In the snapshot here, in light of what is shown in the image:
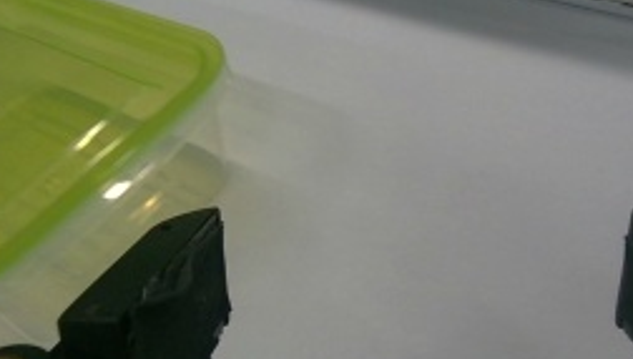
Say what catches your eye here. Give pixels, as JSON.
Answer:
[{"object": "container", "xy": [6, 124]}]

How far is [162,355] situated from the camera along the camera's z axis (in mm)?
73

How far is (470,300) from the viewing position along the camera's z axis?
6.33 inches

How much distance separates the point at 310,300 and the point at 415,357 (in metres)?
0.039

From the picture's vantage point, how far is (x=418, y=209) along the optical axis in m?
0.187

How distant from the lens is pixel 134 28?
0.661ft

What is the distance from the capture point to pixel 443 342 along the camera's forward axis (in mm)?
153

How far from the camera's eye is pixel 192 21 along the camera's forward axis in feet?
0.976

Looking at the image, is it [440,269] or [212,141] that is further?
[212,141]

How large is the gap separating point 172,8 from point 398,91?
0.482ft

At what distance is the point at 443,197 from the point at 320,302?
57 millimetres

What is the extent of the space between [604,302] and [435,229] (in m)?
0.057

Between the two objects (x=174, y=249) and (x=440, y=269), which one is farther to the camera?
(x=440, y=269)

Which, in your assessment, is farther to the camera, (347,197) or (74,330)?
(347,197)

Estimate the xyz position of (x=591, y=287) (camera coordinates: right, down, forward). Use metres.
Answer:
(0.083, 0.032, 0.154)

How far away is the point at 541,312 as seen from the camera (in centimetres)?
15.3

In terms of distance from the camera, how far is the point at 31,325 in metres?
0.189

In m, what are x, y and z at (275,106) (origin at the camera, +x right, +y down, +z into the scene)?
(-0.017, -0.031, 0.239)
